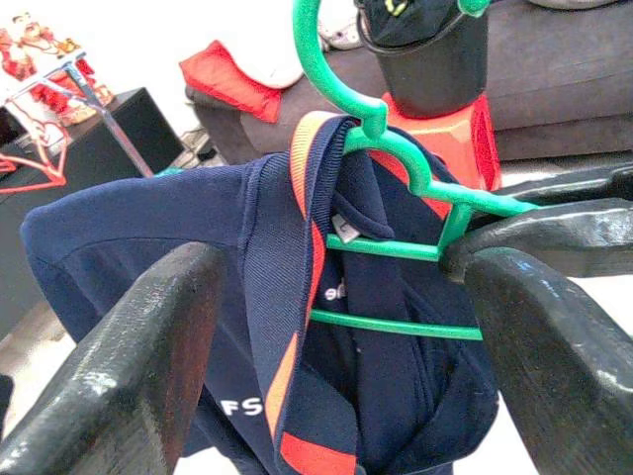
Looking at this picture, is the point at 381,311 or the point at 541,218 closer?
the point at 541,218

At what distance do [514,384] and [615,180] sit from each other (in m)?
0.099

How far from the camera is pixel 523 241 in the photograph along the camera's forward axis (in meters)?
0.134

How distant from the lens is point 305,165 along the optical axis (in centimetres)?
12.6

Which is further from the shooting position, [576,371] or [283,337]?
[283,337]

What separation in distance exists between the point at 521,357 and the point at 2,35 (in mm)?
1925

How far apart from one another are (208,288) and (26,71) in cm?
182.8

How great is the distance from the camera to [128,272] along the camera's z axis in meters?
0.190

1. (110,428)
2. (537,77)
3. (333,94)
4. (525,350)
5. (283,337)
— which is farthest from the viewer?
(537,77)

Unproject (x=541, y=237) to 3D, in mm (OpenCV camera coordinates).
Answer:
(73, 0, 132)

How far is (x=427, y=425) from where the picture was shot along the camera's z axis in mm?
223

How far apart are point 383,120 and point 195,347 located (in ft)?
0.276

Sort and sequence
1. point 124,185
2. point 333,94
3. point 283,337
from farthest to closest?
point 124,185 > point 283,337 > point 333,94

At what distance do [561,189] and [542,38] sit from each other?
3.845ft

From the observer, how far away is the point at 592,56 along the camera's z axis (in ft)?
3.263

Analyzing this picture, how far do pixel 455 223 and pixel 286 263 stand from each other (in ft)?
0.206

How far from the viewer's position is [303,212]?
0.427ft

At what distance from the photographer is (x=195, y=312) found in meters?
0.080

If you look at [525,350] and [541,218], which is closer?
[525,350]

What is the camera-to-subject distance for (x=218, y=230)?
0.168m

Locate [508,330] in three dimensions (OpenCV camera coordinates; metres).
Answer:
(0.039, 0.019, 0.082)

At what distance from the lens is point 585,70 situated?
39.67 inches

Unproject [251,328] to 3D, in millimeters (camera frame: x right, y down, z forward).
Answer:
(-26, 34, 149)
